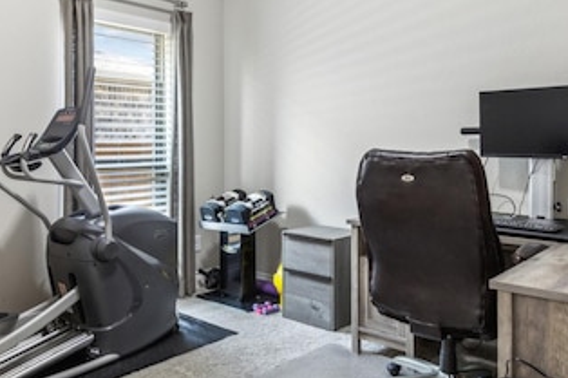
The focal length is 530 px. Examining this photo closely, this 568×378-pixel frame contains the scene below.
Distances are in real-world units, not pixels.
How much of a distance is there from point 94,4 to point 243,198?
5.68ft

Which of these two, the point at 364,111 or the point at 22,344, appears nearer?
the point at 22,344

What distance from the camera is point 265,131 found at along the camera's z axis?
165 inches

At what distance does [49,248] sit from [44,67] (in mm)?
1145

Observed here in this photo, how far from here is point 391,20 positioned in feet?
11.4

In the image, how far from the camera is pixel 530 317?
5.75 feet

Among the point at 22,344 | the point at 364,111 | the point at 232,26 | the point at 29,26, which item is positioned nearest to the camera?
the point at 22,344

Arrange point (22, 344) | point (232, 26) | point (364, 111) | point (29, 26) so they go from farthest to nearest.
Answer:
point (232, 26) > point (364, 111) > point (29, 26) > point (22, 344)

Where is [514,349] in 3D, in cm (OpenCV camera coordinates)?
(66, 46, 177)

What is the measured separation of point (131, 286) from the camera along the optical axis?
286 centimetres

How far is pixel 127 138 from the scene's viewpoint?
3.68m

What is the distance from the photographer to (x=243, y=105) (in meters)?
4.29

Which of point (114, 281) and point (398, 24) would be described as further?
point (398, 24)

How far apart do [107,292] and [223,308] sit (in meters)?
1.17

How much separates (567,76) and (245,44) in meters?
2.22

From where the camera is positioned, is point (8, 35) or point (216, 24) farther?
point (216, 24)

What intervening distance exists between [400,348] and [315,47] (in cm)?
204

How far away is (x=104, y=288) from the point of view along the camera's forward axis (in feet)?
8.87

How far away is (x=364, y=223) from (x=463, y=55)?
1515mm

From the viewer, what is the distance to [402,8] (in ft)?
11.2

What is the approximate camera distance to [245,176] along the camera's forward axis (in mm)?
4332

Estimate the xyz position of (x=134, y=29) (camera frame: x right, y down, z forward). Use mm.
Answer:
(-1082, -1153, 3638)

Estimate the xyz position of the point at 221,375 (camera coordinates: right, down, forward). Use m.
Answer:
(-0.33, 0.91, 2.72)
